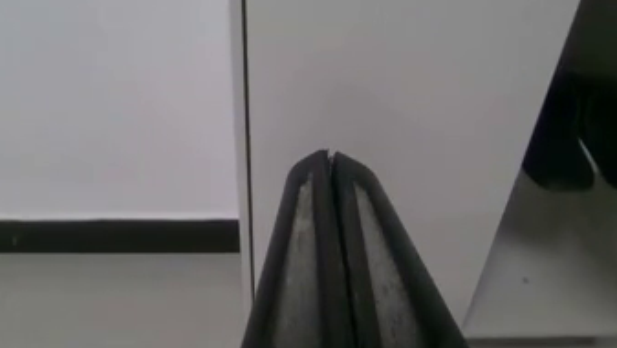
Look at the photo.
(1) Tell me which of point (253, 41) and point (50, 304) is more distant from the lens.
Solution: point (50, 304)
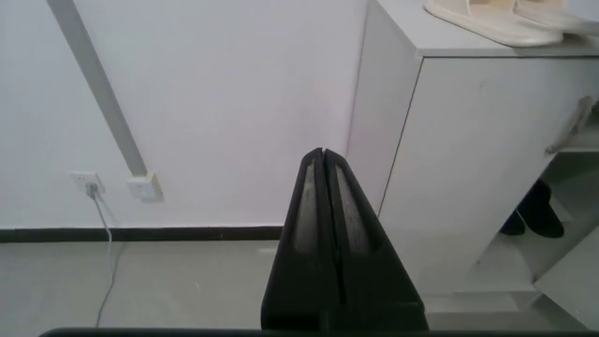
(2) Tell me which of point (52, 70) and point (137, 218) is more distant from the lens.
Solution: point (137, 218)
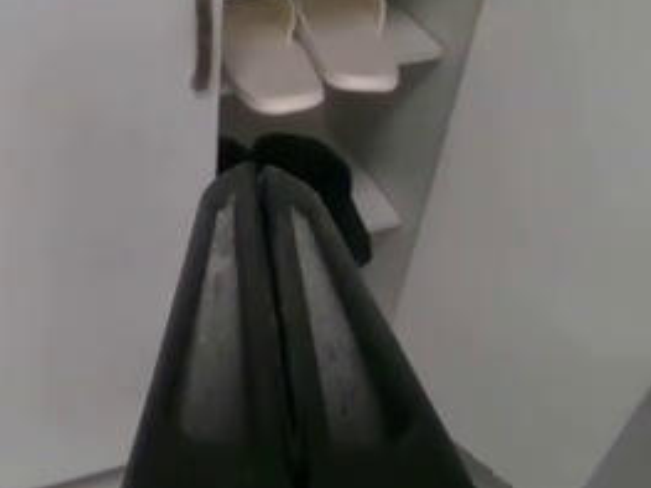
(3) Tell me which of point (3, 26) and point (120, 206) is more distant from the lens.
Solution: point (120, 206)
